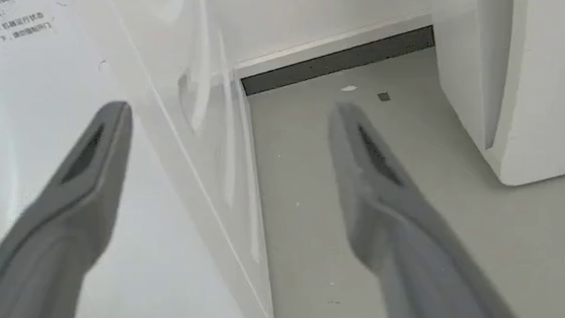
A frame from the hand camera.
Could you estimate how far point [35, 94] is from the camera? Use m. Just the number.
0.270
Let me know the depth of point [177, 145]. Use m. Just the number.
0.366
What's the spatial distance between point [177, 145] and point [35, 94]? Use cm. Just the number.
11.8
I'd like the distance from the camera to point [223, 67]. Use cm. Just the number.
70.3
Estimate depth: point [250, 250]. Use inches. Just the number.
21.5
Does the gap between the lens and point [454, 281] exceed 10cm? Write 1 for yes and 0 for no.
0
